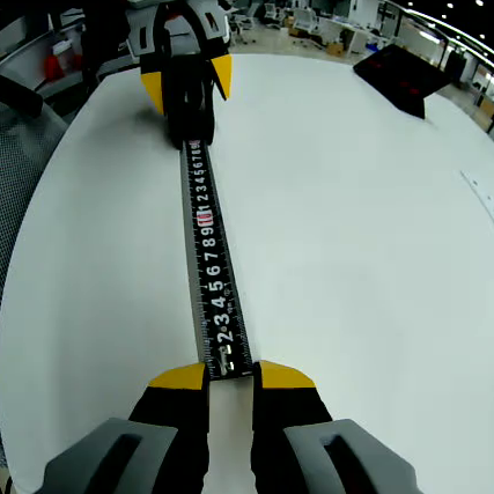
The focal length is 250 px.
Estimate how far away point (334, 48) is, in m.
2.716
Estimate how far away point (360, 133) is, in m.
0.240
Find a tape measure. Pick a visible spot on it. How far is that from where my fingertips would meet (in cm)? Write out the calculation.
Where the fingertips would meet: at (238, 355), depth ≈ 12.5 cm
Tape measure: at (225, 344), depth ≈ 12.0 cm
Forward = object depth − fingertip depth = 12.0 − 12.5 = -0.5 cm
Right of the fingertips ≈ -0.7 cm
Down from the fingertips ≈ -0.9 cm
Distance = √(forward² + right² + down²) = √((-0.5)² + (-0.7)² + (-0.9)²) = 1.2 cm
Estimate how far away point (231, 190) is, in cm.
18.9
